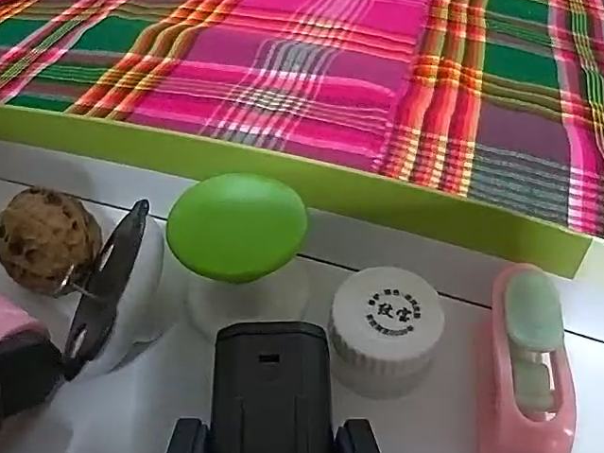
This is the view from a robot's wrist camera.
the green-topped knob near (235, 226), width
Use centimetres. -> It measures about 3.2 cm.
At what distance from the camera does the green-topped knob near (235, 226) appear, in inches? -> I'd estimate 5.2 in.
